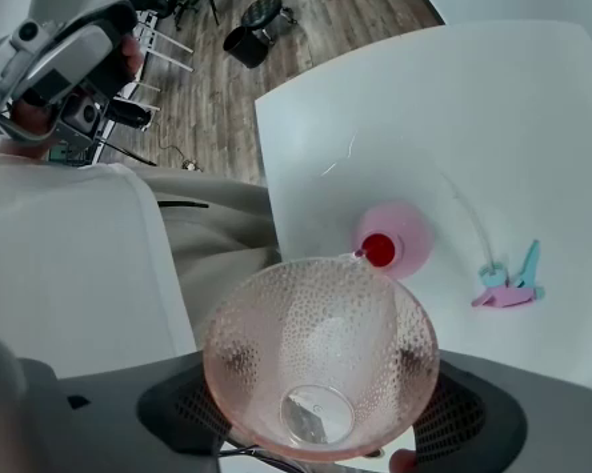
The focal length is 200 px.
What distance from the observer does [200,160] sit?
1660mm

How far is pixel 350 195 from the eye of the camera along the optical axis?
276mm

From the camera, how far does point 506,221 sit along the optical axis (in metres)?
0.170

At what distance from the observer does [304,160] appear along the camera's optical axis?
0.309m

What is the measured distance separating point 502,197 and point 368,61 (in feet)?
0.883

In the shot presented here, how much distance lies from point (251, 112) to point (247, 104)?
0.311ft

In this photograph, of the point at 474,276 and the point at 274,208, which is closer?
the point at 474,276

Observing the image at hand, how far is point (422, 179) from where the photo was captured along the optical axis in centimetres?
22.4

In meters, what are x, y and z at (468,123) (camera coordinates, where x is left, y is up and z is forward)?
(-0.211, 0.149, 0.185)

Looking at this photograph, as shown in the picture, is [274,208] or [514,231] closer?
[514,231]

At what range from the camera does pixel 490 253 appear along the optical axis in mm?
183

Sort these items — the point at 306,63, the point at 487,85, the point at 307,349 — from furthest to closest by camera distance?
the point at 306,63, the point at 487,85, the point at 307,349

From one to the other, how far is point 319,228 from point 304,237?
29mm

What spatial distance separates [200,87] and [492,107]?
7.519 feet

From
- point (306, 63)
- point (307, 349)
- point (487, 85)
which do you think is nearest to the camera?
point (307, 349)

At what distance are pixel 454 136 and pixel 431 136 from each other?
0.029 m

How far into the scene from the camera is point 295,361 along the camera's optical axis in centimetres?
6.7

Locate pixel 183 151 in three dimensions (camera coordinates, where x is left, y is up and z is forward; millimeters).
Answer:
(1086, 813, 1796)

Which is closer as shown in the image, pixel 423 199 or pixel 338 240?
pixel 423 199

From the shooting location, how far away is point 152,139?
2.154 m

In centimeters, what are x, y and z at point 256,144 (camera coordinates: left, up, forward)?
(27.9, 63.1, 135.1)

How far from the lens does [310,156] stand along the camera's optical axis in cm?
30.4

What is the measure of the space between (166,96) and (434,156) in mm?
2969
